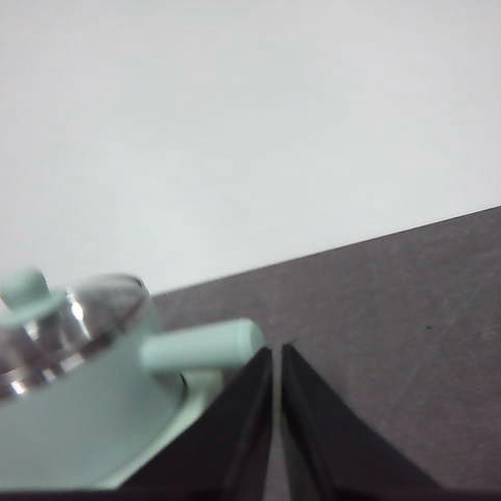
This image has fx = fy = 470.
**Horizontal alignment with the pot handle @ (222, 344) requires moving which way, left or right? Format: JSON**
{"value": "left"}

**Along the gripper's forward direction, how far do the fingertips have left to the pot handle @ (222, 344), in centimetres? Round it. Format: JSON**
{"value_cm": 16}

